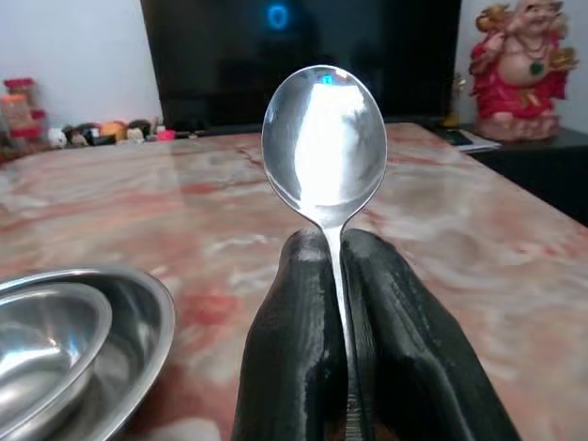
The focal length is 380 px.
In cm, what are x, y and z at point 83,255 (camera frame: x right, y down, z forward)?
(-20.2, 3.4, 35.9)

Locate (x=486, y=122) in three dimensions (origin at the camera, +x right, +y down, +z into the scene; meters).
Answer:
(0.619, -0.314, 1.205)

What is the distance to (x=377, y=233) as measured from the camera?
0.36 metres

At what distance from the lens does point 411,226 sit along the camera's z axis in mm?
367

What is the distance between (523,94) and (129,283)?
1.30 meters

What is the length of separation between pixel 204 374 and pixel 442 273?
189 mm

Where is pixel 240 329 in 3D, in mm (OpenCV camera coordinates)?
(-35, 72, 249)

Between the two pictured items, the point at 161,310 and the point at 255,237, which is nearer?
the point at 161,310

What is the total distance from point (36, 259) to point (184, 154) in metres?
0.38

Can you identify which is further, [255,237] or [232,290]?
[255,237]

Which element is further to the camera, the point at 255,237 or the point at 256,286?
the point at 255,237

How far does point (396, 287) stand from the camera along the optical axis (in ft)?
0.23

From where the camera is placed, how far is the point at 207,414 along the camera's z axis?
19.1cm

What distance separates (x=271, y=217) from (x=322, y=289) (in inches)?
13.36

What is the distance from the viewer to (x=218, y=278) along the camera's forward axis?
0.31m

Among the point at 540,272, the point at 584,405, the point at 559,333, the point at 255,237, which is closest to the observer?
the point at 584,405

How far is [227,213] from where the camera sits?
428 millimetres

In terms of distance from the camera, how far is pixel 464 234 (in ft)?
1.13

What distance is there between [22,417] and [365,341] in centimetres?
15.4

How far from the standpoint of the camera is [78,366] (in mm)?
170

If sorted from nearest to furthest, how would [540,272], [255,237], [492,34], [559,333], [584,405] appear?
[584,405]
[559,333]
[540,272]
[255,237]
[492,34]

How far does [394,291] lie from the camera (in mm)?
68

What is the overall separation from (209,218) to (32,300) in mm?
215
